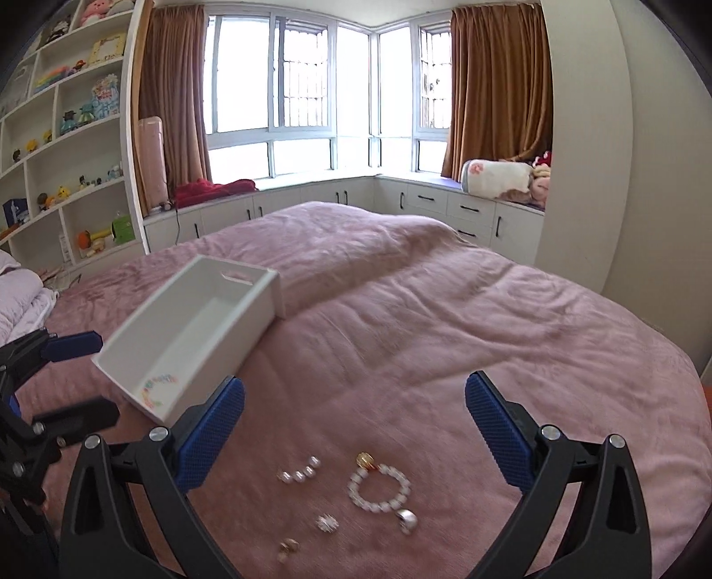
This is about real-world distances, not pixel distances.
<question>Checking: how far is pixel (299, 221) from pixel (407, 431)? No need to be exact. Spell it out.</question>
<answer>Ninety-two centimetres.</answer>
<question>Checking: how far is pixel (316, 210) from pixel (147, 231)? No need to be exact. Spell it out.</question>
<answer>Ninety-nine centimetres.</answer>
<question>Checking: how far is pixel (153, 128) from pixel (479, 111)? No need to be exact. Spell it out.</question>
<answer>Two hundred twenty-seven centimetres.</answer>
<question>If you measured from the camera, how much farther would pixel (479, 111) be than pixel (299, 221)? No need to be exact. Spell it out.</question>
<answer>Fifty-five centimetres.</answer>
